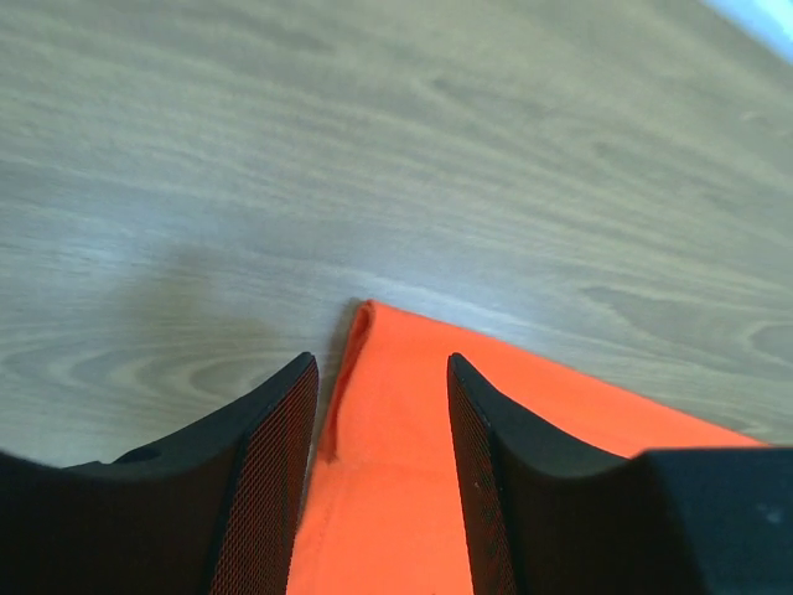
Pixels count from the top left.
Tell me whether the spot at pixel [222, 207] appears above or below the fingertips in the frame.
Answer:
above
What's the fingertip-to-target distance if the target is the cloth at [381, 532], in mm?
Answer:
147
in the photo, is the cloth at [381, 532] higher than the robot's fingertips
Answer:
no
